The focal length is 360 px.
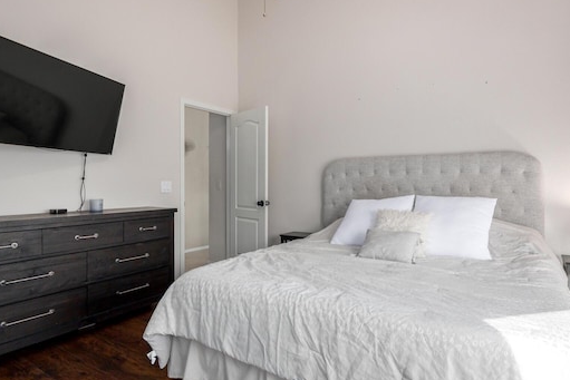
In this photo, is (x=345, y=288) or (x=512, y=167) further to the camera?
(x=512, y=167)

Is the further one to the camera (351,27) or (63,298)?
(351,27)

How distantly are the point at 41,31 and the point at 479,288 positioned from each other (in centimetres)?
351

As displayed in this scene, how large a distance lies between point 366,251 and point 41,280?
7.16 ft

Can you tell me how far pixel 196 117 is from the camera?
611cm

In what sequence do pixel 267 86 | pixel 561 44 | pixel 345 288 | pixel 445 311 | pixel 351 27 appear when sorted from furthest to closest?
pixel 267 86, pixel 351 27, pixel 561 44, pixel 345 288, pixel 445 311

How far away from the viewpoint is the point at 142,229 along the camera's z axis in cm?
315

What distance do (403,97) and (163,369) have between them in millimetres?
2926

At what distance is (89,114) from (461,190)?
123 inches

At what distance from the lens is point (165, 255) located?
132 inches

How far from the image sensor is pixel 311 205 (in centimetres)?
397

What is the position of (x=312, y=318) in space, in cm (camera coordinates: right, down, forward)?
(12, 53, 148)

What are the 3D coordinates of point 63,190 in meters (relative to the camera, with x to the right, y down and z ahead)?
(-1.79, 0.00, 3.03)

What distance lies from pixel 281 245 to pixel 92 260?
4.68 feet

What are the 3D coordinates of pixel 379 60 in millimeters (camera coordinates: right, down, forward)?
(940, -1277, 3445)

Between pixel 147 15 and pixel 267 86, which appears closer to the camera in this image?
pixel 147 15

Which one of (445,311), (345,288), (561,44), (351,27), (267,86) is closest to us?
(445,311)

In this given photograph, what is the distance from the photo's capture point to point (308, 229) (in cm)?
399

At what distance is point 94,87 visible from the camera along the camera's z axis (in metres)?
2.94

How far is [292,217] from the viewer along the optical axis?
413cm

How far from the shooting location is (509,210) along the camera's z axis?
274cm

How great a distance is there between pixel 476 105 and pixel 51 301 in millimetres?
3570

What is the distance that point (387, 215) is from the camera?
2.64 m
